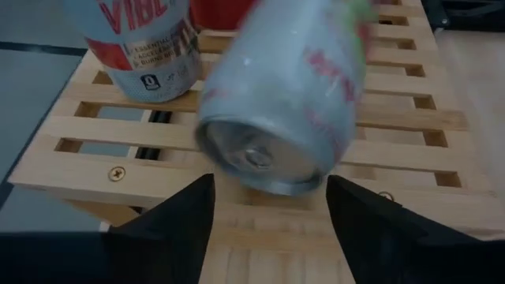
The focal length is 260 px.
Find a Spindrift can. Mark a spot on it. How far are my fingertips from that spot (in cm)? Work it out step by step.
Where the fingertips would meet: pixel (277, 189), depth ≈ 11.0 cm
Spindrift can: pixel (276, 127), depth ≈ 8.0 cm
Ahead = object depth − fingertip depth = 8.0 − 11.0 = -3.0 cm
Right of the fingertips ≈ -0.3 cm
Down from the fingertips ≈ -2.4 cm
Straight-line distance = √(ahead² + right² + down²) = √((-3.0)² + (-0.3)² + (-2.4)²) = 3.9 cm
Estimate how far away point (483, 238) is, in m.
0.125
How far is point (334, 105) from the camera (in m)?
0.091
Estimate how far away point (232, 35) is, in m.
0.188
